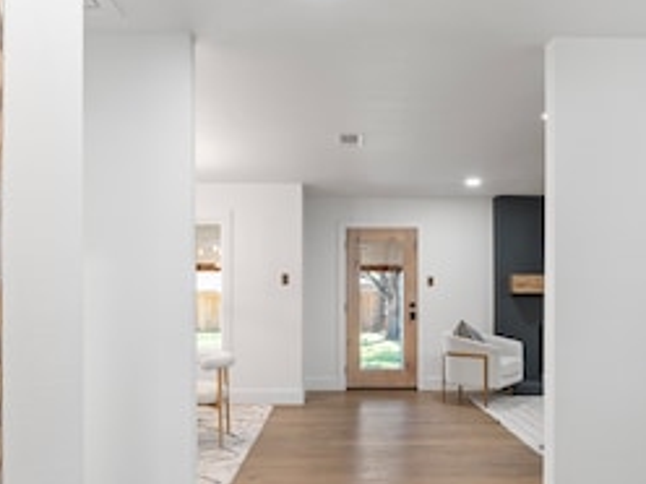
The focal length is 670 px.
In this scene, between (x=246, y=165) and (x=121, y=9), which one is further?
(x=246, y=165)

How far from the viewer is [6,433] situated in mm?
1325

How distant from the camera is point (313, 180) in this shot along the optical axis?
730cm

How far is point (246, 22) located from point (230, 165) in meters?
3.48

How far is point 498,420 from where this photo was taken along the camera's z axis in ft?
20.1

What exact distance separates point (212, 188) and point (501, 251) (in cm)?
359

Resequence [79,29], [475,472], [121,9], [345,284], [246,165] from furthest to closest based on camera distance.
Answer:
[345,284] → [246,165] → [475,472] → [121,9] → [79,29]

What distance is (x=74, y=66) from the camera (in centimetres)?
172

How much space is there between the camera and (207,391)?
588cm

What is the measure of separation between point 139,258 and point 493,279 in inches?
239

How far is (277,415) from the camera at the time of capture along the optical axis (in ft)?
21.8

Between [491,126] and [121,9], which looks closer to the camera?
[121,9]

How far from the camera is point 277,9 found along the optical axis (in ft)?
9.50

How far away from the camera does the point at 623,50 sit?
10.4ft

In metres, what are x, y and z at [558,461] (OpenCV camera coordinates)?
(1.09, 1.02, 3.00)

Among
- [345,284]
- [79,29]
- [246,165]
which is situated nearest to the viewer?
[79,29]

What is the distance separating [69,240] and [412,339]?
7048 mm

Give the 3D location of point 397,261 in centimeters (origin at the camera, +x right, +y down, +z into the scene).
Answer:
(96, 28, 852)

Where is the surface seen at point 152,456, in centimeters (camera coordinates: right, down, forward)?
(-77, 99, 303)

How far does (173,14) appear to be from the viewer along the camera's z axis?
117 inches

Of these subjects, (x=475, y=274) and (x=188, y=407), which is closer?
(x=188, y=407)

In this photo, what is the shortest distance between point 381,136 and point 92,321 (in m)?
2.87

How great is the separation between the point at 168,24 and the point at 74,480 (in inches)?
82.6
